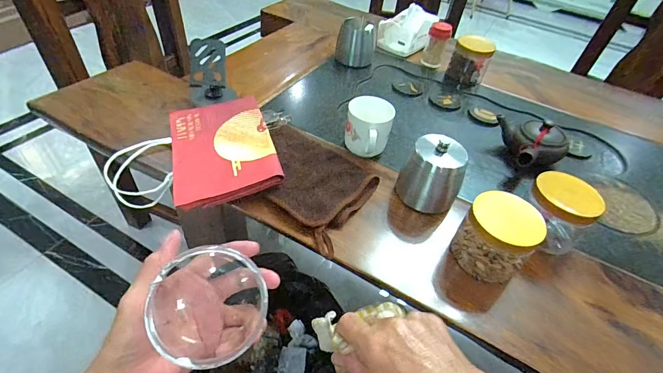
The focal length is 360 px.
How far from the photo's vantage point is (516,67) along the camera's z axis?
0.844 meters

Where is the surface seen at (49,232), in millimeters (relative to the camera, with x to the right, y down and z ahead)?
(-957, 155, 1204)

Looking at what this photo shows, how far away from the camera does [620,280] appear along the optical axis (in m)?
0.459

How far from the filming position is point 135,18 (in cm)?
94.9

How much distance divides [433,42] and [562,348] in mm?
648

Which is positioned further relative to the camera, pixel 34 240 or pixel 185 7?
pixel 185 7

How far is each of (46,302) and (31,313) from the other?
0.139ft

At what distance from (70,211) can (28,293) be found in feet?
1.020

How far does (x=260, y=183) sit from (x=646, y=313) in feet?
1.668

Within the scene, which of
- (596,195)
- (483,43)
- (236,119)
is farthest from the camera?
(483,43)

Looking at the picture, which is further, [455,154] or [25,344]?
[25,344]

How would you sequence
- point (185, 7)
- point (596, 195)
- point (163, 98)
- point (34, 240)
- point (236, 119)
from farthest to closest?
point (185, 7) > point (34, 240) > point (163, 98) > point (236, 119) > point (596, 195)

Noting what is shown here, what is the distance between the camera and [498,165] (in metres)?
0.611

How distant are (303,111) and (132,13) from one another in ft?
2.091

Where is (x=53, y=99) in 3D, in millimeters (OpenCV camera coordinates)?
(-464, -145, 594)

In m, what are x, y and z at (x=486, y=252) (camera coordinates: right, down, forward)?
(0.185, 0.078, 0.424)

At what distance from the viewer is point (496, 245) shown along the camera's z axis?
15.64 inches

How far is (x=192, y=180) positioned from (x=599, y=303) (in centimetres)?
53.9

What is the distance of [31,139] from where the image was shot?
59.52 inches

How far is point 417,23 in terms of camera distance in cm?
81.9

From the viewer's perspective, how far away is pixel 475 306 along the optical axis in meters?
0.416

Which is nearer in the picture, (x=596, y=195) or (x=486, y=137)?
(x=596, y=195)

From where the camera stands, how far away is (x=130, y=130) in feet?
1.845
